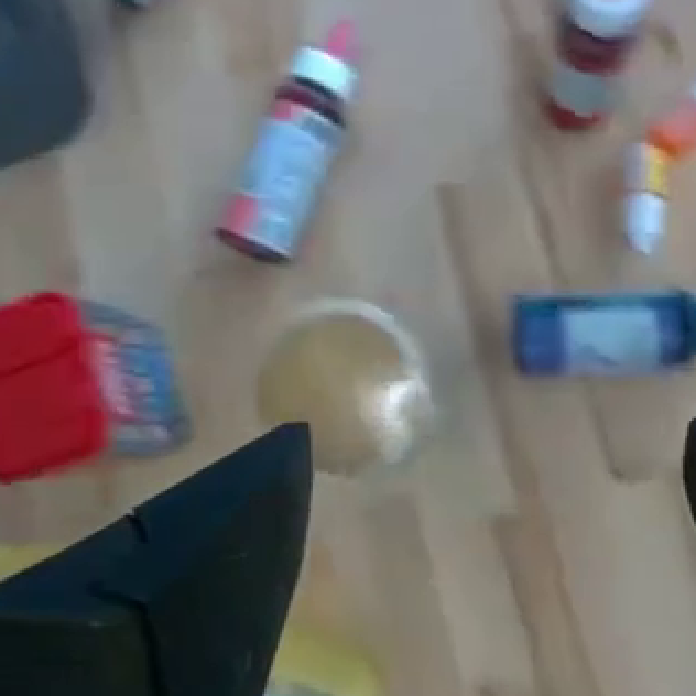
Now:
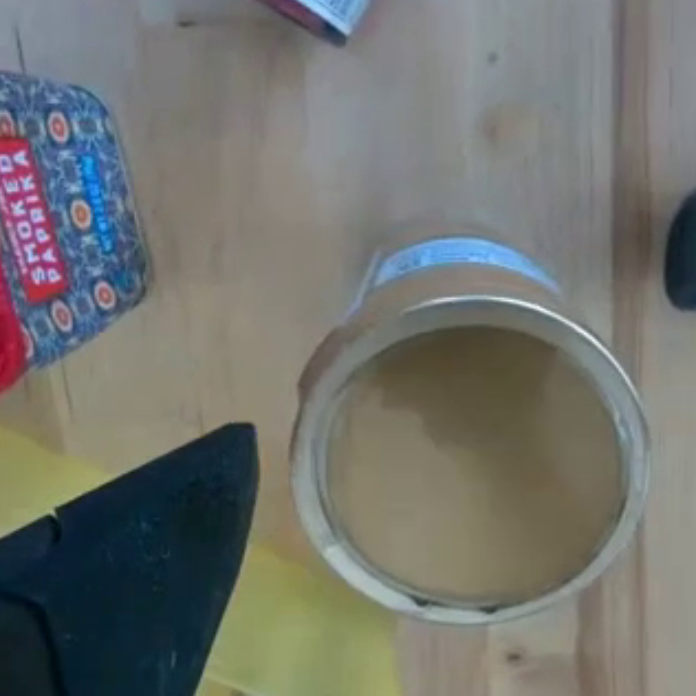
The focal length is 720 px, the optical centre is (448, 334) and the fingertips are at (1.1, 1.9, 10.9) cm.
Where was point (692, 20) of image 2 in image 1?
[491, 213]
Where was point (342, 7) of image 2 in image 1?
[282, 242]
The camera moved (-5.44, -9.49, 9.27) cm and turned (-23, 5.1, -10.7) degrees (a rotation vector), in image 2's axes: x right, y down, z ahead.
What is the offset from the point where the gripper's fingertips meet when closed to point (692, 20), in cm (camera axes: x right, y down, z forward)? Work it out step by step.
In image 1: (491, 213)
Lens distortion: small
Corrected for the turn = (491, 213) rotated by (23, -5.1, 10.7) degrees = (484, -116)
Parallax in x = 484 - 692 = -208 px
Pixels from centre = 484 - 448 = 36 px
Depth = (focal length · move right - pixels from centre · move ahead) / parallax = (720 · (-5.44) - 36 · 9.27) / (-208) = (-3916.8 - 333.72) / (-208) = -4250.52 / (-208) = 20.4 cm
Right of the camera = (x - centre x) · depth / focal length = (692 - 448) · 20.4 / 720 = 6.9 cm
Down from the camera = (y - centre y) · depth / focal length = (20 - 334) · 20.4 / 720 = -8.9 cm
Offset = (right, down, depth) - fingertips = (6.9, -8.9, 20.4) - (1.1, 1.9, 10.9) = (5.8, -10.8, 9.5) cm
Would the fingertips close on that exact spot? no
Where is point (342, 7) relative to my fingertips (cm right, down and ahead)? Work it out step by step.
In image 1: (282, 242)
Lens distortion: small
Corrected for the turn = (282, 242) rotated by (23, -5.1, 10.7) degrees = (234, -137)
Parallax in y = -137 - 7 = -144 px
Pixels from centre = -137 - 334 = -471 px
Depth = (focal length · move down - pixels from centre · move ahead) / parallax = (720 · (-9.49) - (-471) · 9.27) / (-144) = (-6832.8 - (-4366.17)) / (-144) = -2466.63 / (-144) = 17.1 cm
Right of the camera = (x - centre x) · depth / focal length = (342 - 448) · 17.1 / 720 = -2.5 cm
Down from the camera = (y - centre y) · depth / focal length = (7 - 334) · 17.1 / 720 = -7.8 cm
Offset = (right, down, depth) - fingertips = (-2.5, -7.8, 17.1) - (1.1, 1.9, 10.9) = (-3.6, -9.7, 6.2) cm
Would the fingertips close on that exact spot? no
